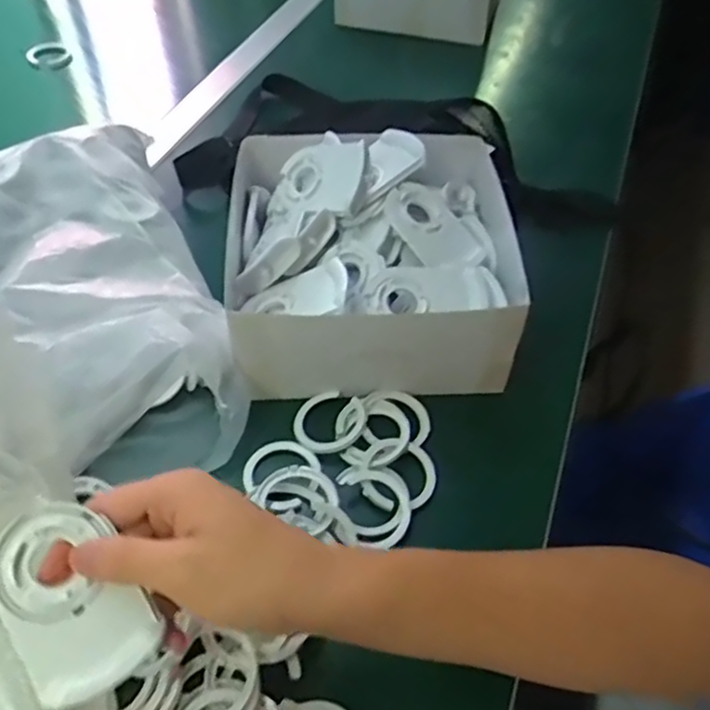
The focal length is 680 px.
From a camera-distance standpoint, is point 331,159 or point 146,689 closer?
point 146,689

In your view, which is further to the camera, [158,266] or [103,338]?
[158,266]

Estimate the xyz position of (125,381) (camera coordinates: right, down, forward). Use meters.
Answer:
(-0.142, 0.016, 0.417)

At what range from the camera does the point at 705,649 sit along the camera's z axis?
12.94 inches

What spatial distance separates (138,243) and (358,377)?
191mm

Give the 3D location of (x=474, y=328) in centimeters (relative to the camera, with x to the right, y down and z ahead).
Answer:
(7.9, -1.8, 44.7)

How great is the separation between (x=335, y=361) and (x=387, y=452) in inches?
2.86

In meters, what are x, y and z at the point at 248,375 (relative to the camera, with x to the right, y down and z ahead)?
(-0.075, 0.015, 0.476)

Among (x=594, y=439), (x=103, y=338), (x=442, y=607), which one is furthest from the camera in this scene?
(x=594, y=439)

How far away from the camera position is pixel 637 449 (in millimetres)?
1334

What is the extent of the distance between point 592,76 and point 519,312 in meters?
0.476

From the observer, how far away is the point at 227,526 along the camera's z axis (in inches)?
12.00

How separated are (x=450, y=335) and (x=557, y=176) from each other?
0.573m

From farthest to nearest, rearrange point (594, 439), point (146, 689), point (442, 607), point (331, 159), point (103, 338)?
point (594, 439) → point (331, 159) → point (103, 338) → point (146, 689) → point (442, 607)

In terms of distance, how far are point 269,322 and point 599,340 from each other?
455 millimetres

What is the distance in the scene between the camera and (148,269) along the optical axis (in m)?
0.487

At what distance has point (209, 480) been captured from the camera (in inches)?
12.62

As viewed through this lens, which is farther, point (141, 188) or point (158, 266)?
point (141, 188)

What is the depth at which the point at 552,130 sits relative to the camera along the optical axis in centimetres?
85.1

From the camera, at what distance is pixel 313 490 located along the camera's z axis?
0.447m

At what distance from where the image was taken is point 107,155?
1.825ft

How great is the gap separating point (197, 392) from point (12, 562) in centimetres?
20.4

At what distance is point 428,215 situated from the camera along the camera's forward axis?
0.526m
